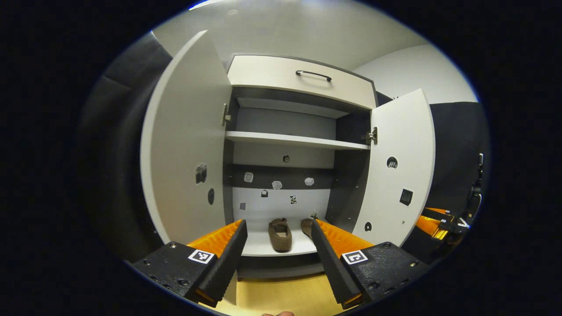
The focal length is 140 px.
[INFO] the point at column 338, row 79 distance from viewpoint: 37.5 cm.
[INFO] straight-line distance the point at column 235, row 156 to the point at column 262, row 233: 40.7 cm.
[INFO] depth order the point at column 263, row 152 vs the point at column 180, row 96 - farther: The point at column 263, row 152.
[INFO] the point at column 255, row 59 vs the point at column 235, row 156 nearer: The point at column 255, row 59.
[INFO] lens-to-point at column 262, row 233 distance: 52.9 cm.
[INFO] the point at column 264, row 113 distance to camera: 61.3 cm.
